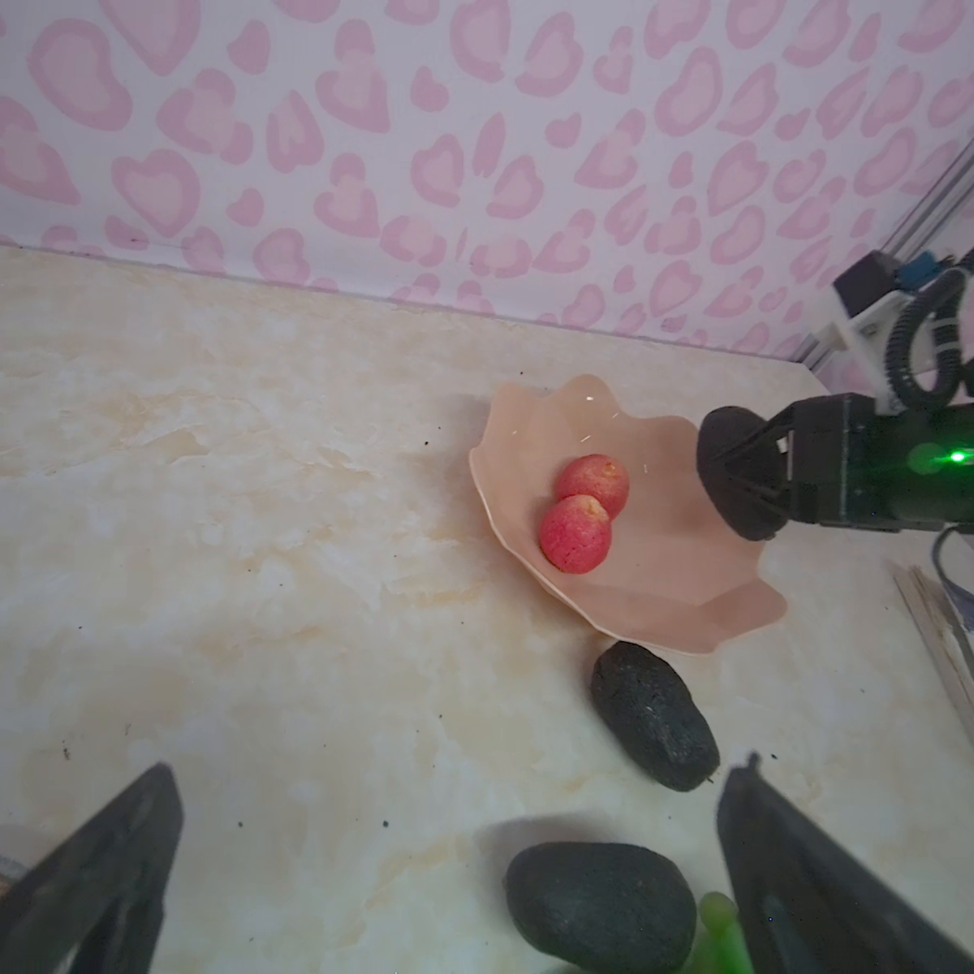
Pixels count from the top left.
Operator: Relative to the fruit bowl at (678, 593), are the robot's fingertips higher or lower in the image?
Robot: Lower
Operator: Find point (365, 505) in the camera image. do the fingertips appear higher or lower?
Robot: Lower
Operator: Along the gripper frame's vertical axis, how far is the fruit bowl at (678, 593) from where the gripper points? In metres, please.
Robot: Down: 0.172 m
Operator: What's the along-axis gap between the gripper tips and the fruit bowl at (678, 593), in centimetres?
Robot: 27.9 cm
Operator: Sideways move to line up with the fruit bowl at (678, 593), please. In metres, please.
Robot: Right: 0.184 m
